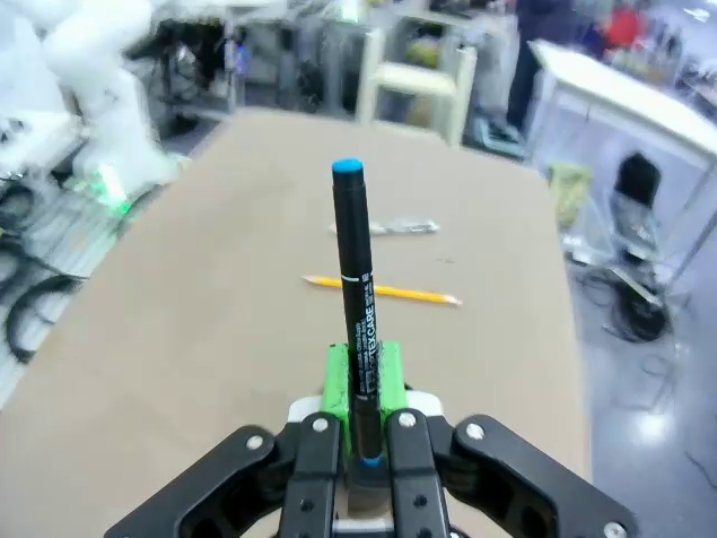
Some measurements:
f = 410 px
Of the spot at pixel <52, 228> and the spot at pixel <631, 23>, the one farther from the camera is the spot at pixel <631, 23>.
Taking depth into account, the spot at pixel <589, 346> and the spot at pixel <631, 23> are 2.65 m apart.
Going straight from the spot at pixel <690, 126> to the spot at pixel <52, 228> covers 2.44 m.
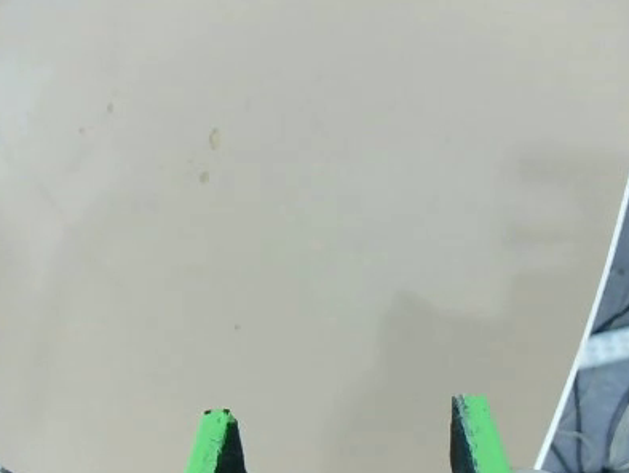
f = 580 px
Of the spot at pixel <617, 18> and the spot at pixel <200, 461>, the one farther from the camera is the spot at pixel <617, 18>.
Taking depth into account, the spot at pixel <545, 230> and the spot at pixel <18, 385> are 0.38 m apart.
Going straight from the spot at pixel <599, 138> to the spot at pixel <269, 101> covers 0.18 m.
